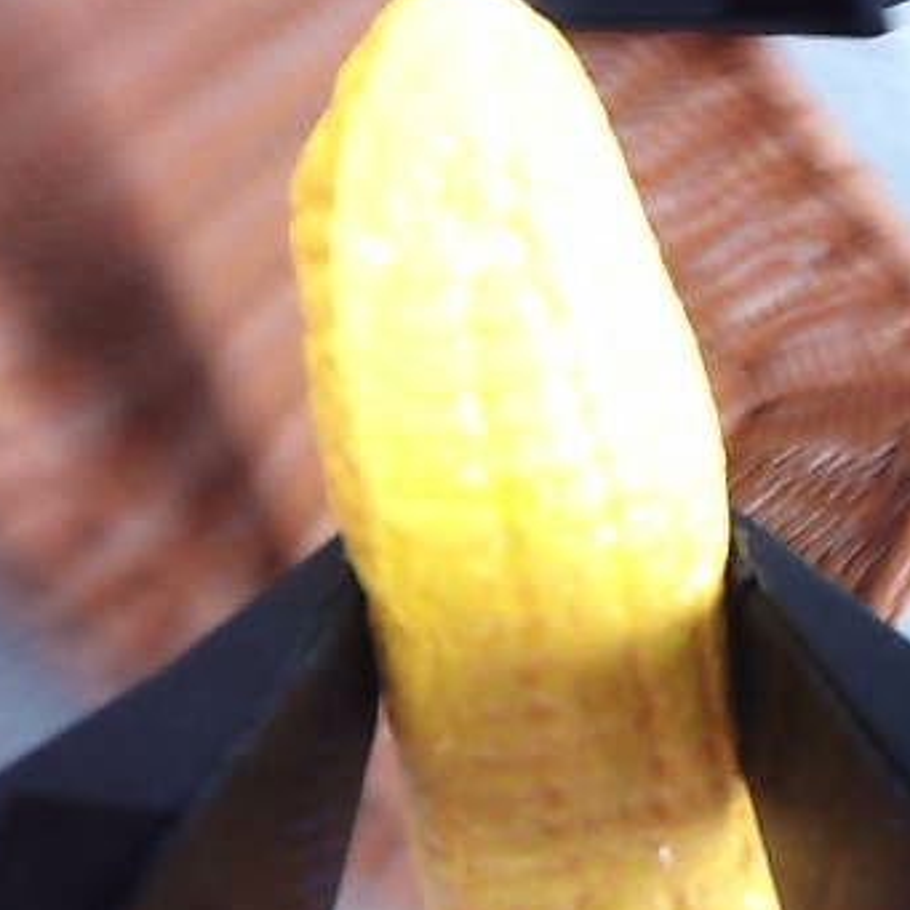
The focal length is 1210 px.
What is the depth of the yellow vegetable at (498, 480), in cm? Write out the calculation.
True span ≈ 3.4 cm
Endpoints: (338, 509), (719, 442)
Apparent span = sqrt((719 - 338)^2 + (509 - 442)^2) = 387 px
Depth = focal length * true span / apparent span = 1210 * 3.4 / 387 = 10.6 cm
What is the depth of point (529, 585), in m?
0.10
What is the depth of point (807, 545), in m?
0.32
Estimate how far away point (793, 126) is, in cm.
32.9
